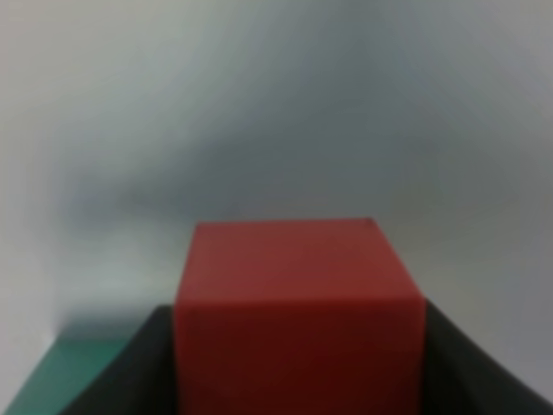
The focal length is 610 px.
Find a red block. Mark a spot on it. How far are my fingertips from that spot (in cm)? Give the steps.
Where the fingertips would meet: at (278, 330), depth ≈ 12.0 cm
Red block: at (300, 313), depth ≈ 9.8 cm
Ahead = object depth − fingertip depth = 9.8 − 12.0 = -2.2 cm
Right of the fingertips ≈ 0.3 cm
Down from the fingertips ≈ -0.8 cm
Straight-line distance = √(ahead² + right² + down²) = √((-2.2)² + 0.3² + (-0.8)²) = 2.4 cm
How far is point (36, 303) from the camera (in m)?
0.18
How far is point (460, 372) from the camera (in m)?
0.09
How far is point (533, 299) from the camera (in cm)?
17.6
